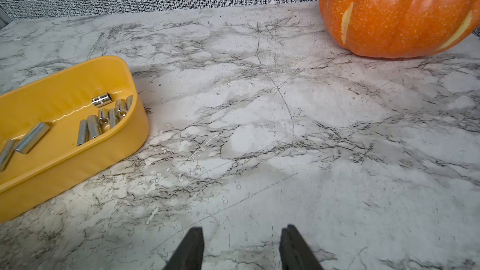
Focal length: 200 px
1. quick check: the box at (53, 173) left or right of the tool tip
left
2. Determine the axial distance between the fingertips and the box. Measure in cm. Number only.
11.7
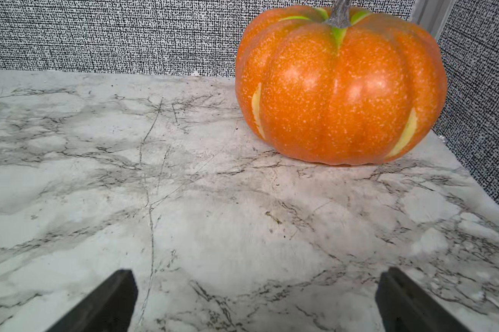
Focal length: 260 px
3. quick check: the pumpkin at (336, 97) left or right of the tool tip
right
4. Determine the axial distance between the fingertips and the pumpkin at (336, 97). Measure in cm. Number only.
13.9
